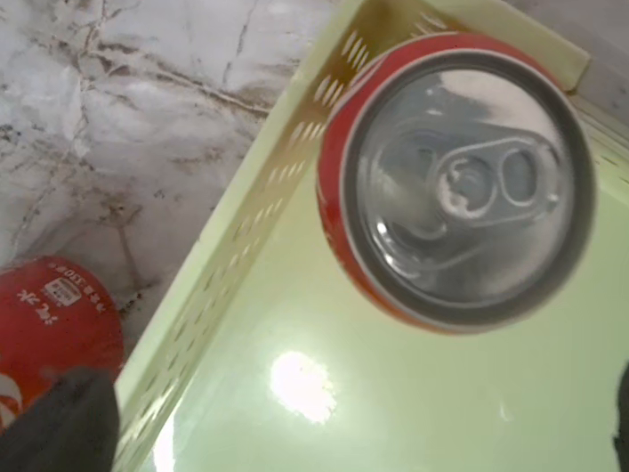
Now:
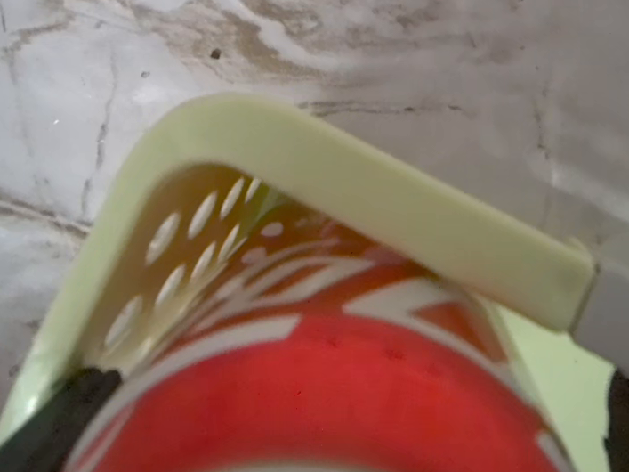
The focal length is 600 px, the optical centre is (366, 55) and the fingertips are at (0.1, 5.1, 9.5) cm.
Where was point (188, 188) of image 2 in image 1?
[368, 15]
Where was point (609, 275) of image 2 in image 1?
[595, 63]
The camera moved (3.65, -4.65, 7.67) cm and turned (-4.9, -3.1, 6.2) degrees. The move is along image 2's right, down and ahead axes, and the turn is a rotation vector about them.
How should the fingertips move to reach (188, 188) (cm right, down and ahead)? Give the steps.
Same point in image 1: (368, 15)
Lens distortion: small
With the camera's turn undone = (368, 15) rotated by (4.9, 3.1, -6.2) degrees = (393, -39)
Parallax in y = -39 - 188 = -227 px
Pixels from centre = -39 - 55 = -94 px
Depth = (focal length * move down - pixels from centre * move ahead) / parallax = (600 * (-4.65) - (-94) * 7.67) / (-227) = (-2790 - (-720.98)) / (-227) = -2069.02 / (-227) = 9.1 cm
Right of the camera = (x - centre x) * depth / focal length = (188 - 366) * 9.1 / 600 = -2.7 cm
Down from the camera = (y - centre y) * depth / focal length = (188 - 55) * 9.1 / 600 = 2.0 cm
From the fingertips = (right, down, depth) - fingertips = (-2.7, 2.0, 9.1) - (0.1, 5.1, 9.5) = (-2.8, -3.1, -0.4) cm
Would closing now pinch that exact spot? no
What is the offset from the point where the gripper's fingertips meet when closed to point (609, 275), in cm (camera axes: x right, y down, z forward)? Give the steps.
Same point in image 1: (595, 63)
Lens distortion: small
With the camera's turn undone = (595, 63) rotated by (4.9, 3.1, -6.2) degrees = (631, -16)
Parallax in y = -16 - 275 = -291 px
Pixels from centre = -16 - 55 = -71 px
Depth = (focal length * move down - pixels from centre * move ahead) / parallax = (600 * (-4.65) - (-71) * 7.67) / (-291) = (-2790 - (-544.57)) / (-291) = -2245.43 / (-291) = 7.7 cm
Right of the camera ≈ 3.1 cm
Down from the camera ≈ 2.6 cm
From the fingertips = (right, down, depth) - fingertips = (3.1, 2.6, 7.7) - (0.1, 5.1, 9.5) = (3.0, -2.5, -1.8) cm
Would closing now pinch that exact spot? no
